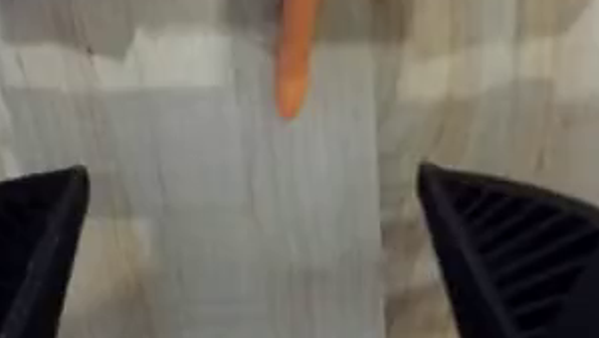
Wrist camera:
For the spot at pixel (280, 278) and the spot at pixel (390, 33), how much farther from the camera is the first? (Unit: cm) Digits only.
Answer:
5
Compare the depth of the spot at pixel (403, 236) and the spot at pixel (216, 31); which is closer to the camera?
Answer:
spot at pixel (216, 31)
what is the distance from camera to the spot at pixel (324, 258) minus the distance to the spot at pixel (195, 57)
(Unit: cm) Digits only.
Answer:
4
